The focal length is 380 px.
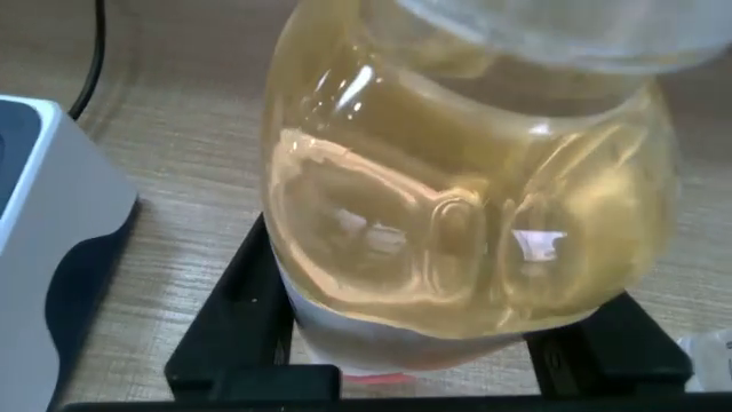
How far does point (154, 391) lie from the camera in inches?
6.42

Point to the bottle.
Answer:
(458, 229)
